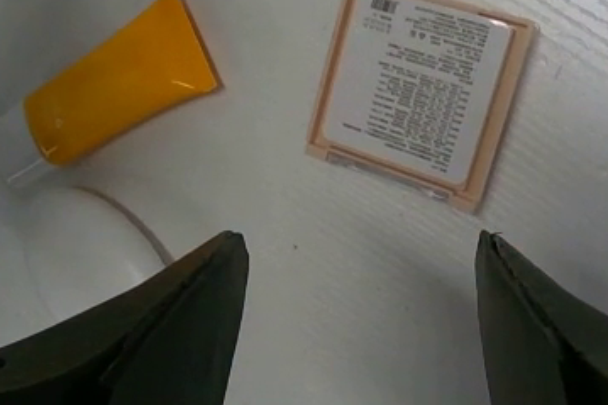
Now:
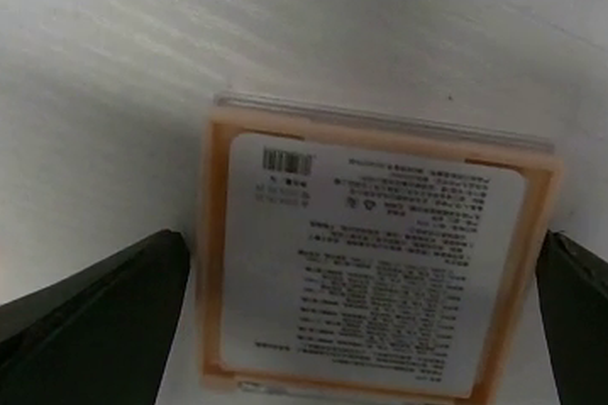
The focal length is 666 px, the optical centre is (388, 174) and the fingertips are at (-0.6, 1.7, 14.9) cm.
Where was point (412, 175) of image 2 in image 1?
[447, 19]
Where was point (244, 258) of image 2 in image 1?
[349, 63]
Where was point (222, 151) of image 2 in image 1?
out of view
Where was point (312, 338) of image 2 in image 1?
[375, 124]
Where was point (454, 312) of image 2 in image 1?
[460, 118]
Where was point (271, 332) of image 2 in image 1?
[353, 117]
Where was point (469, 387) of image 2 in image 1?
[463, 180]
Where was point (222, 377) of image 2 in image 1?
[320, 147]
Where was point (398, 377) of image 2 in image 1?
[421, 163]
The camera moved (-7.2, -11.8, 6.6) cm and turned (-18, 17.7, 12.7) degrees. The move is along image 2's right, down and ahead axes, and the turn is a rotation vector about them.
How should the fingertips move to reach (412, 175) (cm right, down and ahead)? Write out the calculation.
Same point in image 1: (447, 19)
Lens distortion: small
With the camera's turn undone = (447, 19) rotated by (18, -17.7, -12.7) degrees = (163, -223)
Parallax in y = -223 - 175 = -398 px
Pixels from centre = -223 - 174 = -397 px
Depth = (focal length * move down - pixels from centre * move ahead) / parallax = (666 * (-11.8) - (-397) * 6.6) / (-398) = (-7858.8 - (-2620.2)) / (-398) = -5238.6 / (-398) = 13.2 cm
Right of the camera = (x - centre x) * depth / focal length = (412 - 388) * 13.2 / 666 = 0.5 cm
Down from the camera = (y - centre y) * depth / focal length = (175 - 174) * 13.2 / 666 = 0.0 cm
Offset = (right, down, depth) - fingertips = (0.5, 0.0, 13.2) - (-0.6, 1.7, 14.9) = (1.1, -1.7, -1.7) cm
If I closed now, would that point be between the fingertips? no
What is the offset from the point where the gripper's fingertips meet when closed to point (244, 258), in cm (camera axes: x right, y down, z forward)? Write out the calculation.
Same point in image 1: (349, 63)
Lens distortion: small
With the camera's turn undone = (349, 63) rotated by (18, -17.7, -12.7) degrees = (58, -151)
Parallax in y = -151 - 258 = -409 px
Pixels from centre = -151 - 174 = -325 px
Depth = (focal length * move down - pixels from centre * move ahead) / parallax = (666 * (-11.8) - (-325) * 6.6) / (-409) = (-7858.8 - (-2145)) / (-409) = -5713.8 / (-409) = 14.0 cm
Right of the camera = (x - centre x) * depth / focal length = (244 - 388) * 14.0 / 666 = -3.0 cm
Down from the camera = (y - centre y) * depth / focal length = (258 - 174) * 14.0 / 666 = 1.8 cm
Offset = (right, down, depth) - fingertips = (-3.0, 1.8, 14.0) - (-0.6, 1.7, 14.9) = (-2.4, 0.1, -0.9) cm
If I closed now, would that point be between the fingertips? maybe
